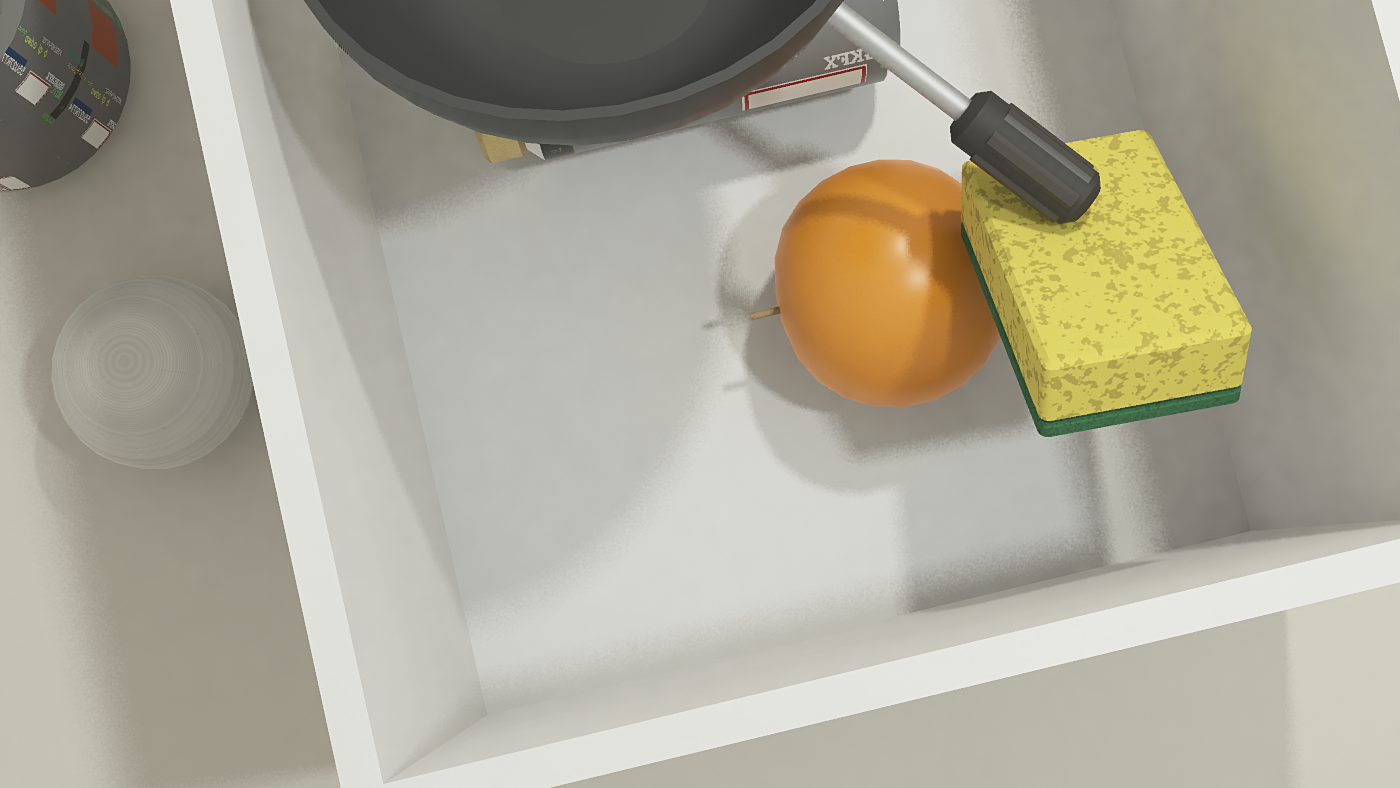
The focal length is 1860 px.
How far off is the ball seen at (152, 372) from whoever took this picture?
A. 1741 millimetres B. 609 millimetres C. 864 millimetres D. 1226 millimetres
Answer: B
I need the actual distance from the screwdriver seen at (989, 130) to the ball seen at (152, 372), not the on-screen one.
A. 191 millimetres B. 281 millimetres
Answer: B
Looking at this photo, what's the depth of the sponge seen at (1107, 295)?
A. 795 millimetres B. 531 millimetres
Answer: B
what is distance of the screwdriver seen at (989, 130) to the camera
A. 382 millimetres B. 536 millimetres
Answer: B
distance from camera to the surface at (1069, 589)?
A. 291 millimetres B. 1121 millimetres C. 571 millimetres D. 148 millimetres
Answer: C
